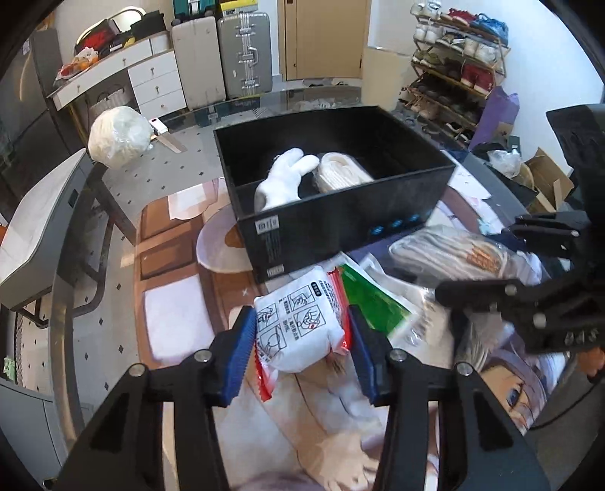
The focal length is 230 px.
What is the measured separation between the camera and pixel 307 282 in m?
0.11

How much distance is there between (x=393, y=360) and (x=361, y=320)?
0.03m

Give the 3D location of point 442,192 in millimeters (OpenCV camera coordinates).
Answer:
(121, -50, 168)

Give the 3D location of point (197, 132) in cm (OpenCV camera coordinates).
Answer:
(-17.1, -19.5, 31.8)

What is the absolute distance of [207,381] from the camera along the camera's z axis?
2.45 inches

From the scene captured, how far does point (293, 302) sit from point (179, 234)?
5.91 inches

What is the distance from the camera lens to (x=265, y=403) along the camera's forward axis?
12.3 cm

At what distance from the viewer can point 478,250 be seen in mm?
122

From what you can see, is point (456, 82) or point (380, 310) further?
point (456, 82)

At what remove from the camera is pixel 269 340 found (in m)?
0.10

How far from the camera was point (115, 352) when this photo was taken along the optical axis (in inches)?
19.33

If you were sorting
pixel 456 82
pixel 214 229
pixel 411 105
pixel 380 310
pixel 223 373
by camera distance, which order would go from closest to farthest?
pixel 223 373 → pixel 380 310 → pixel 214 229 → pixel 456 82 → pixel 411 105

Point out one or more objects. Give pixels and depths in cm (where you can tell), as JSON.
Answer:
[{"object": "black box", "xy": [340, 227], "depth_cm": 15.0}, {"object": "white glove", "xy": [284, 178], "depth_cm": 18.3}, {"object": "printed mat", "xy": [170, 321], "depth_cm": 15.0}, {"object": "chair", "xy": [34, 227]}]

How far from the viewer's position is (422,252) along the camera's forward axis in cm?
14.0

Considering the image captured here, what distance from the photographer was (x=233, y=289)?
16.7 cm

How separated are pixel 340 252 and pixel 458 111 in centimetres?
151.7

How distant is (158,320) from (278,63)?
2.22 meters

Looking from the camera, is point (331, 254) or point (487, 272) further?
point (331, 254)
